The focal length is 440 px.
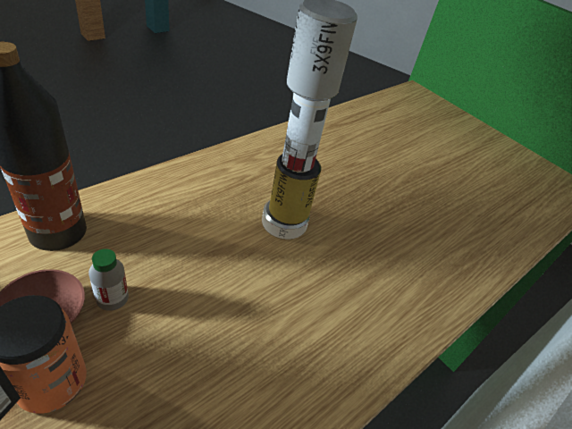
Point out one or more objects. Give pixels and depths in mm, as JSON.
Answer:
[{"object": "bottle", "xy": [37, 158], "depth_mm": 572}, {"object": "can", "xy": [304, 133], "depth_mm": 637}]

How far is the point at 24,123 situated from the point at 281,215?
0.40 metres

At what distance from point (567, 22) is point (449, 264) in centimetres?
64.2

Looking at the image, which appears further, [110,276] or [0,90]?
[110,276]

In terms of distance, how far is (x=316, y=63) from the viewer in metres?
0.55

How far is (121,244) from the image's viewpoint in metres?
0.72

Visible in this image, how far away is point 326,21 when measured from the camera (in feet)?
1.70

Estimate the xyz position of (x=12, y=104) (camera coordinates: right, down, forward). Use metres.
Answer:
(-0.328, -0.132, 0.524)

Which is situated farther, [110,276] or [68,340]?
[110,276]

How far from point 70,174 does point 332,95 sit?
39.3 cm

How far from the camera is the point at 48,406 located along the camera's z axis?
51.0 cm

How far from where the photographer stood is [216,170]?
892 millimetres

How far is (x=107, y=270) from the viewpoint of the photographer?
0.58 m

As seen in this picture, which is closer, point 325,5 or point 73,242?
point 325,5

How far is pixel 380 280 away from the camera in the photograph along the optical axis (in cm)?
75.0

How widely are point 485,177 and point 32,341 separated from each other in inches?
37.41

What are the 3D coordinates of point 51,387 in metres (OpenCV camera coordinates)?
(-0.261, 0.193, 0.487)

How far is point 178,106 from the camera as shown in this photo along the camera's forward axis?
104.91 inches
